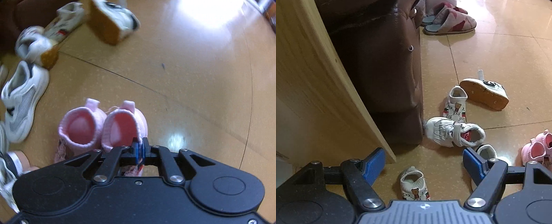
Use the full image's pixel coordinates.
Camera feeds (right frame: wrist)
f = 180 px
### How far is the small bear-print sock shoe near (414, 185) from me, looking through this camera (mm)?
about 403 millimeters

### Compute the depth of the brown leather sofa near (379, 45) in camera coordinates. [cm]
about 16.9 centimeters

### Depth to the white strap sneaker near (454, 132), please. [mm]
about 418 millimeters

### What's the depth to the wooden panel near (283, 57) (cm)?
about 11.1 centimeters

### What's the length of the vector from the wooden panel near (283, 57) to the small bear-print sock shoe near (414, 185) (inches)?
about 15.0 inches

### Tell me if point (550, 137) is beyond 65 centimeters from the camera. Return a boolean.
false

